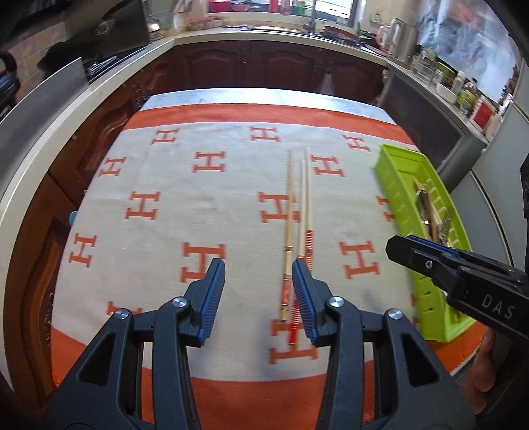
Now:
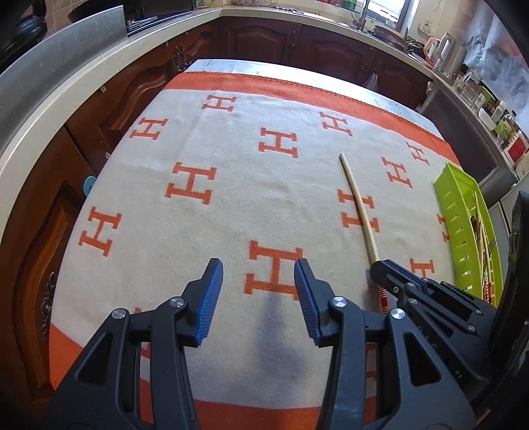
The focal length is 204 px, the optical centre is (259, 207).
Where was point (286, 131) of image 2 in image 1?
[216, 151]
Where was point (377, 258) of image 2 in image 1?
[296, 246]
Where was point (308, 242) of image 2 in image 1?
[229, 238]
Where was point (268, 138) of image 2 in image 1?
[201, 159]
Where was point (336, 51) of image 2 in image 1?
[286, 59]
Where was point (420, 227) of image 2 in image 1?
[352, 211]
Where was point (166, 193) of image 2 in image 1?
[125, 216]
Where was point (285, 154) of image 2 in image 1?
[214, 171]
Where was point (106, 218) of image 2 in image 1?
[86, 240]
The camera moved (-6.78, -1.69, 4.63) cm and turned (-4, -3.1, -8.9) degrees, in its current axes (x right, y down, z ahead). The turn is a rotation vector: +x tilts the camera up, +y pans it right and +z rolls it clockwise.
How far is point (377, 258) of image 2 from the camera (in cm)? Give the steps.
In image 1: (296, 246)
Lens distortion: too large to triangulate
Depth: about 16.8 cm
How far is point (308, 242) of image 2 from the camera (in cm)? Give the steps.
In image 1: (229, 238)
Lens distortion: small
Without the rotation = (229, 238) rotated by (4, 3.1, 8.9) degrees = (237, 219)
Shift in x = 237 - 308 = -71 px
Pixels from centre = 237 - 259 = -22 px
Depth = (focal length * move right - pixels from centre * move ahead) / shift = (204 * (-6.78) - (-22) * 4.63) / (-71) = (-1383.12 - (-101.86)) / (-71) = -1281.26 / (-71) = 18.0 cm
